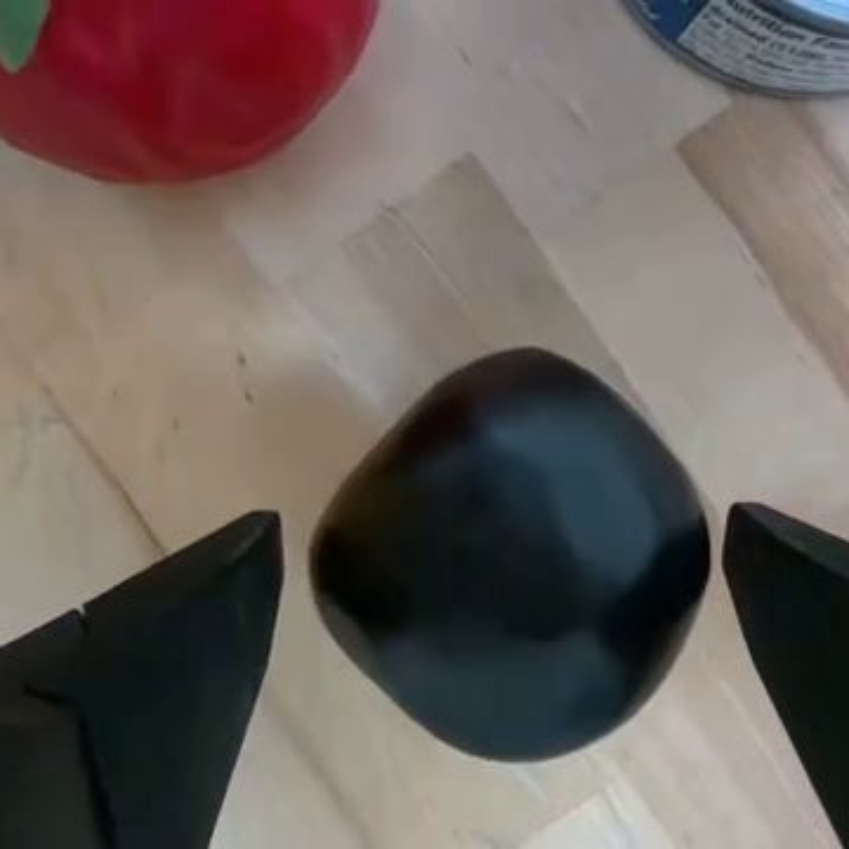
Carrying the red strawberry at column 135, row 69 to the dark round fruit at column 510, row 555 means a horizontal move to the right in the frame.
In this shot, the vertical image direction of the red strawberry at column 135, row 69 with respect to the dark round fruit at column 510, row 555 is up.
